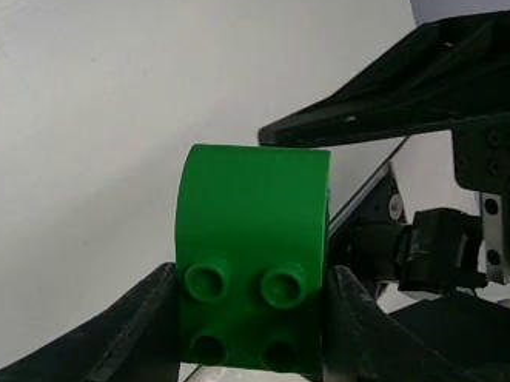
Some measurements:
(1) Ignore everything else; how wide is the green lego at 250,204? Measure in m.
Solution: 0.031
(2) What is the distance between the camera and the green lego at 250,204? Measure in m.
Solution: 0.124
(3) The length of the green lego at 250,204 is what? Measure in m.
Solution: 0.048
